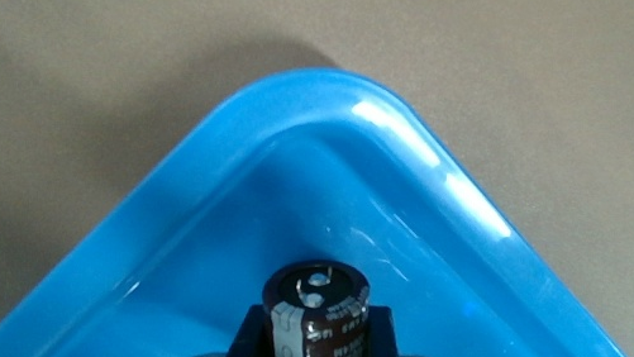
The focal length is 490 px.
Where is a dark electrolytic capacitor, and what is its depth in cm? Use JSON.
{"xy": [315, 300], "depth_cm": 13.1}
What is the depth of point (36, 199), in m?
0.141
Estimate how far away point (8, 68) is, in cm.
13.0
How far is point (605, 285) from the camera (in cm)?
20.1
